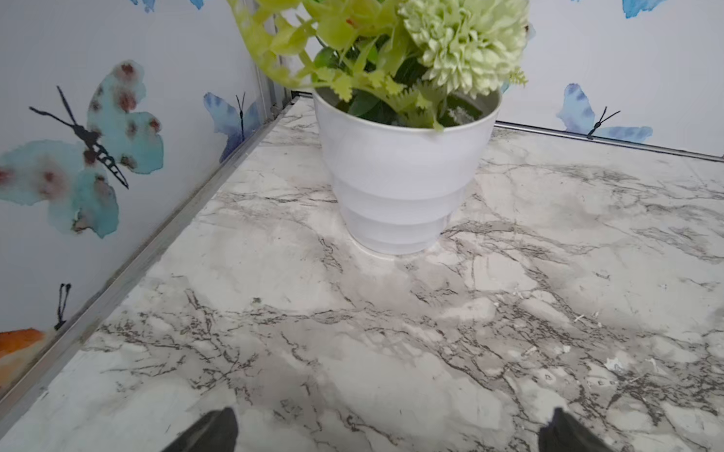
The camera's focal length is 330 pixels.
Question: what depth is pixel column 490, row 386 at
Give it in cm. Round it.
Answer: roughly 19 centimeters

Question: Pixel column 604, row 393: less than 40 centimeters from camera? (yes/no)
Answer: yes

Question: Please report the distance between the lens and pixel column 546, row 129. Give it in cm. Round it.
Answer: roughly 45 centimeters

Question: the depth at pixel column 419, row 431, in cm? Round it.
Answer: roughly 17 centimeters

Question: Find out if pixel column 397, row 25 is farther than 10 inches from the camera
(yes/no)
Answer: no

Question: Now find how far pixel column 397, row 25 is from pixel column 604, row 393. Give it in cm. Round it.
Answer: roughly 23 centimeters

